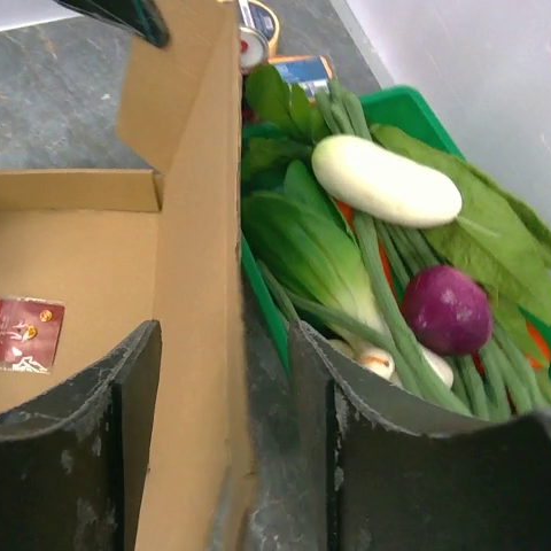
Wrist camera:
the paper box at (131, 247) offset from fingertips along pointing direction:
22.2 centimetres
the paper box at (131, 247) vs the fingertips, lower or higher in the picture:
higher
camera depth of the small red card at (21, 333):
40.3 centimetres
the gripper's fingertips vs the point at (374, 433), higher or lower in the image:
higher
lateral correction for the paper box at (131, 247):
left by 9.1 centimetres
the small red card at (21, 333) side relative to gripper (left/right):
left
